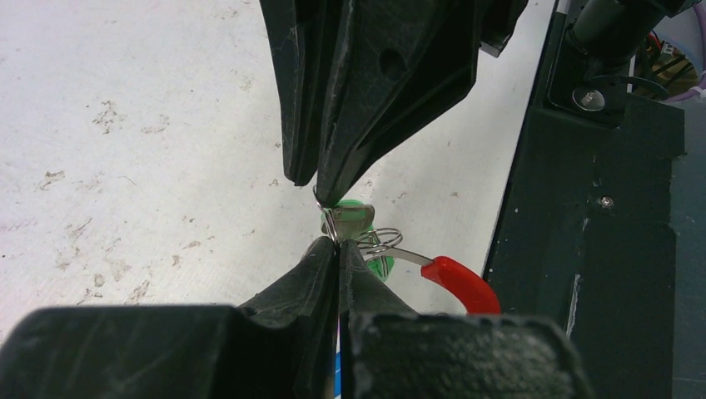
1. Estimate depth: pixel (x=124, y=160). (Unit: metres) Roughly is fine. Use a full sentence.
Pixel (x=124, y=160) has a depth from the camera of 0.30 m.
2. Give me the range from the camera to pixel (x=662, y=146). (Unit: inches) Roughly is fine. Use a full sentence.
Looking through the camera, pixel (x=662, y=146) is about 13 in away.
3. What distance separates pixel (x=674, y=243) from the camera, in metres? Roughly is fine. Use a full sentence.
Looking through the camera, pixel (x=674, y=243) is about 0.28 m away.
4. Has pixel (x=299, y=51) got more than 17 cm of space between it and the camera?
No
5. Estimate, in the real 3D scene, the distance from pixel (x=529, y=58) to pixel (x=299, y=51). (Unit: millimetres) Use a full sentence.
The estimated distance from pixel (x=299, y=51) to pixel (x=529, y=58) is 341 mm.
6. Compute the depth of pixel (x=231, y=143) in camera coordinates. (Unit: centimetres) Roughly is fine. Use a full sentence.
From where the picture was taken, pixel (x=231, y=143) is about 31 cm away.
